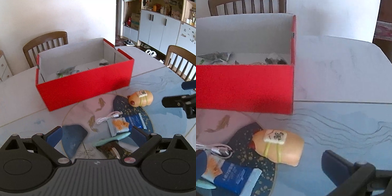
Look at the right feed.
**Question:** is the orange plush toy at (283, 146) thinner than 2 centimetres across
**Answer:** Nope

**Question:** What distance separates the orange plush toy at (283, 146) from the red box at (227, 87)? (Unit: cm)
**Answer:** About 13.3 centimetres, straight-line.

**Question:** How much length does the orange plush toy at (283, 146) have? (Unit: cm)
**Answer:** I'd put the orange plush toy at (283, 146) at 7.3 centimetres.

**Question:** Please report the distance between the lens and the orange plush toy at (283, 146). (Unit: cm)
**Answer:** Its depth is about 25.7 centimetres.

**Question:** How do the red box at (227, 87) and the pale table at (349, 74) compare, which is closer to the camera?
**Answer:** The red box is the nearer one.

